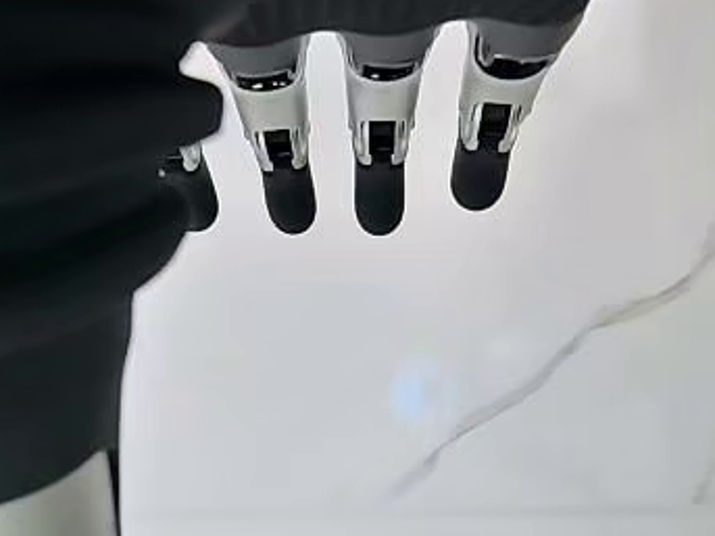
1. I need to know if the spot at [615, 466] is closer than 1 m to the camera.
Yes.
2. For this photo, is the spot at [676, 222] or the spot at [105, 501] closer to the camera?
The spot at [105, 501].
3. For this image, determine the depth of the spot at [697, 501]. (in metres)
0.507 m.
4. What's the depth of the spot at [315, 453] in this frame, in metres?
0.596 m.
